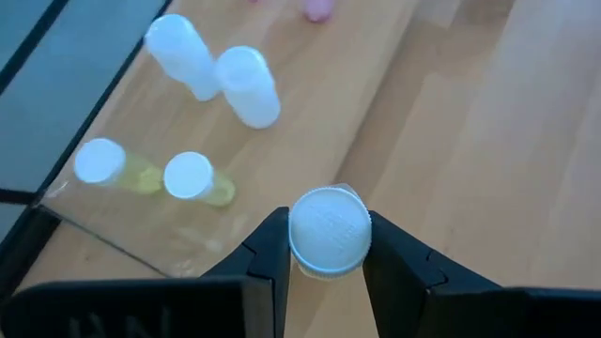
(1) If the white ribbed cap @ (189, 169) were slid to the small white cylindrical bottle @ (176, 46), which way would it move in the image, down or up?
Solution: up
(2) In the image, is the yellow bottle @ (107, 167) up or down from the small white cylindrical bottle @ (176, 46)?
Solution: down
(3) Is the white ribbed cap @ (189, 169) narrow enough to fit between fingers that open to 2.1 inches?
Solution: yes
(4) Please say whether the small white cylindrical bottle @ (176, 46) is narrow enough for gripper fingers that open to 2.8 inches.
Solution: yes
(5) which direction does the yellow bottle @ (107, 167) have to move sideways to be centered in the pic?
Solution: right
